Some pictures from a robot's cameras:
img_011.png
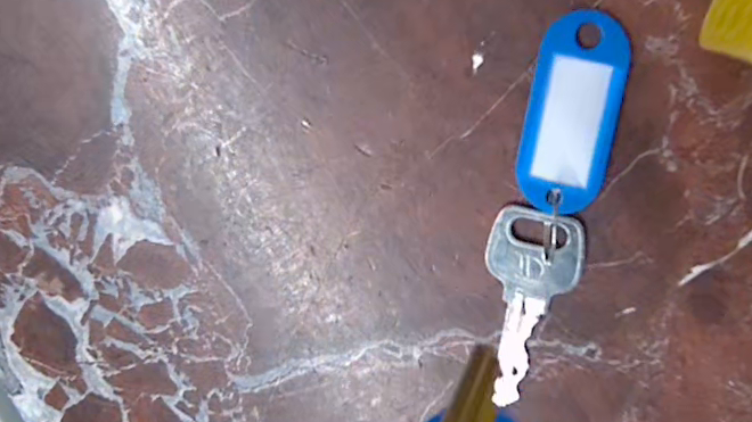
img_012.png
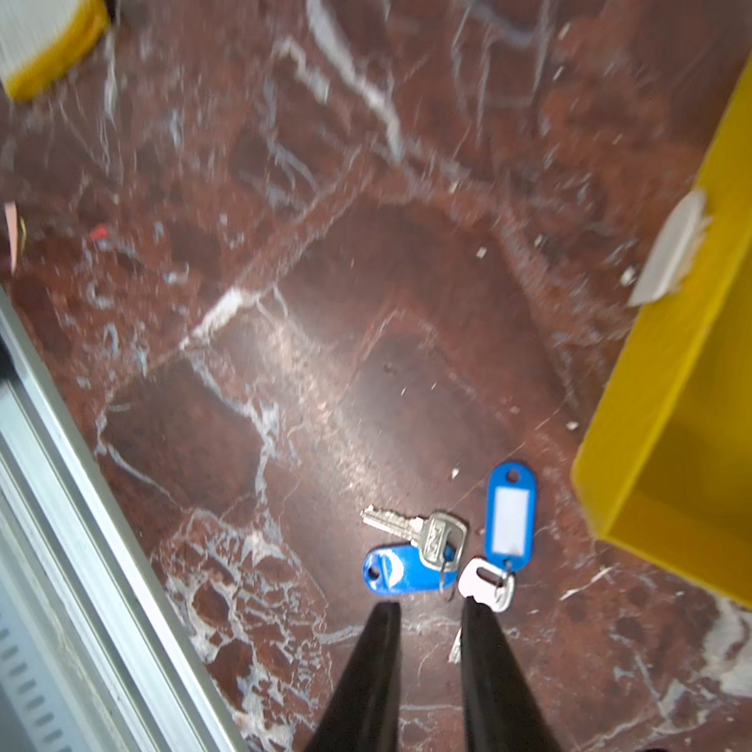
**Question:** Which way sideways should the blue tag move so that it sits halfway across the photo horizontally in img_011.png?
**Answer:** left

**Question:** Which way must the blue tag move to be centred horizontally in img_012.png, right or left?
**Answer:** left

